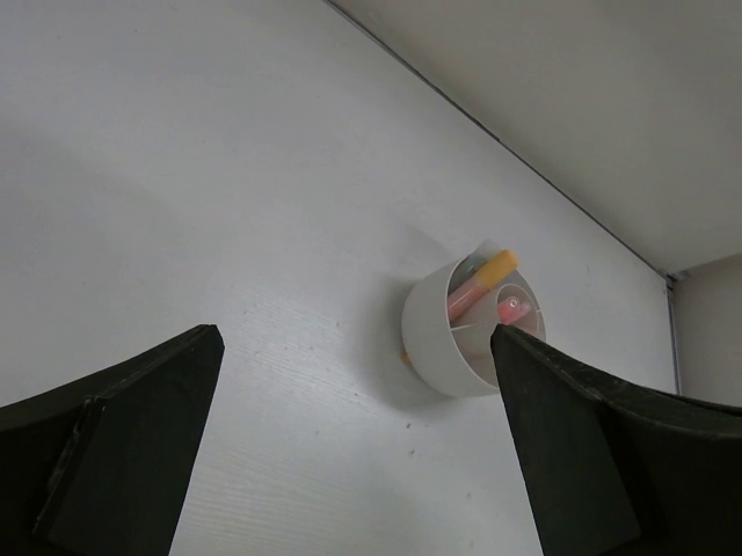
In the approach direction, what's the distance between the fingertips and the highlighter at pixel (499, 266), in inches? Digits only. -> 8.3
Tell me the sideways distance I'd have to cover to line up with the highlighter at pixel (499, 266). I need it in inches. Digits only. Positive means right. -> 5.1
